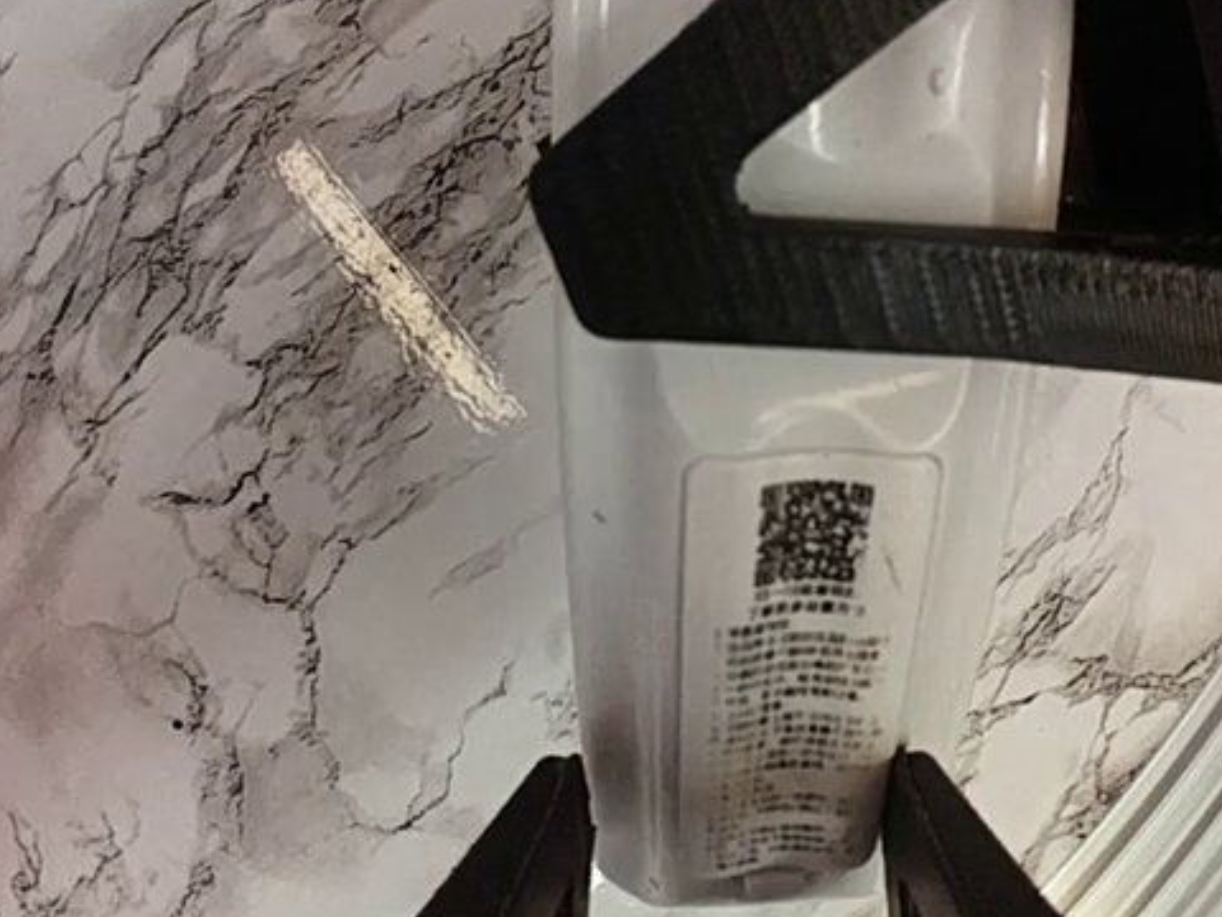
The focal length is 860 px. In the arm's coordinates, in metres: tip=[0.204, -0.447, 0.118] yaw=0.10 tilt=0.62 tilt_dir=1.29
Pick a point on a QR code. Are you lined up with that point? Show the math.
QR code: pixel (815, 520)
Spot straight below the gripper: (734, 796)
Offset right in the picture ≈ 0.002 m
Offset up in the picture ≈ 0.034 m
Picture right, in the arm's axes = (cos(yaw), sin(yaw)) = (cos(0.10), sin(0.10)) = (0.995, 0.100)
Picture up, in the arm's axes = (-sin(yaw), cos(yaw)) = (-0.100, 0.995)
Move = offset right × picture right + offset up × picture up = 0.002 × (0.995, 0.100) + 0.034 × (-0.100, 0.995) = (-0.001, 0.034) m
New position = tip + move = (0.204, -0.447) + (-0.001, 0.034) = (0.203, -0.413) m
Length of the move = √((-0.001)² + 0.034²) = 0.034 m
Lined up (within 0.02 m)? 0.034 ≥ 0.02, so no
